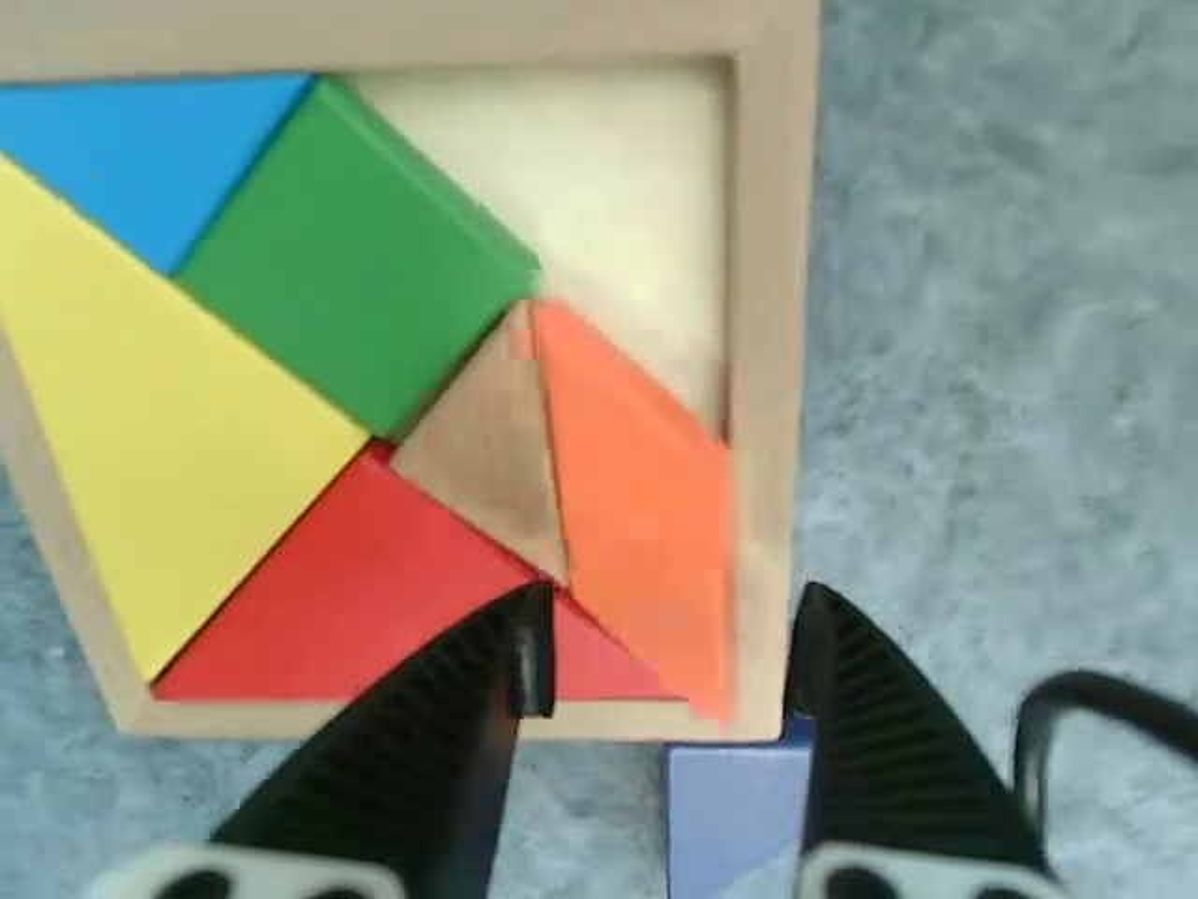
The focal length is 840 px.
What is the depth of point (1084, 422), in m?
0.128
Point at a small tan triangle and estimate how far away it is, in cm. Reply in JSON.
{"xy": [489, 459], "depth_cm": 12.4}
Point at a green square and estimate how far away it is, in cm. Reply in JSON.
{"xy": [354, 280], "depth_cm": 11.4}
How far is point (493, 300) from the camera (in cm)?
11.4
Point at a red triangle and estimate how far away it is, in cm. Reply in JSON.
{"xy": [375, 611], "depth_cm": 13.8}
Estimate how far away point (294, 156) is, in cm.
10.7
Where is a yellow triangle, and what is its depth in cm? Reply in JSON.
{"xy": [169, 452], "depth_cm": 12.7}
